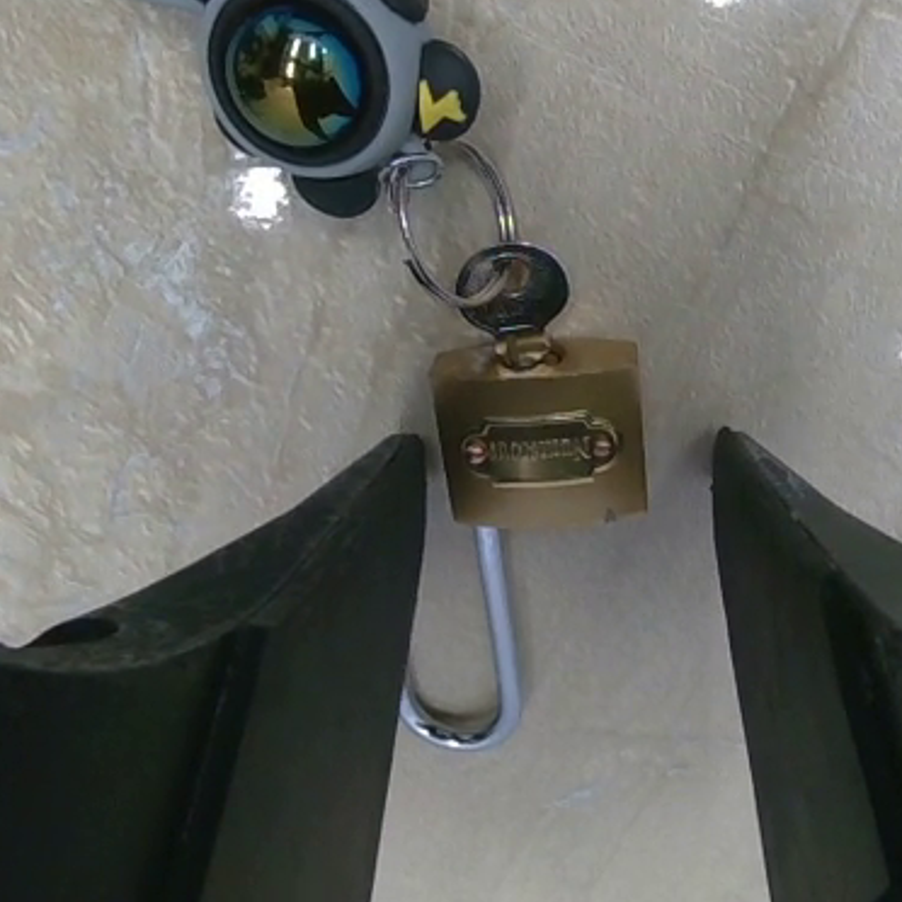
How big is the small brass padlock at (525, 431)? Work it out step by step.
Actual size ≈ 2.9 cm
Opposite edges: (440, 437), (641, 424)
Apparent size = √((641 - 440)² + (437 - 424)²) = 201 px
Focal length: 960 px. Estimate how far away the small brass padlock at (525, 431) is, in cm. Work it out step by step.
Distance from the camera = focal length × actual size / apparent size = 960 × 2.9 / 201 = 13.9 cm
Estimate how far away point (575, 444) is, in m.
0.136
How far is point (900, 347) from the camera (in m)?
0.144
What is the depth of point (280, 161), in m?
0.113
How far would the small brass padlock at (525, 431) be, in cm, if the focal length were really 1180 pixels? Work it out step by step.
Distance from the camera = focal length × actual size / apparent size = 1180 × 2.9 / 201 = 17.0 cm
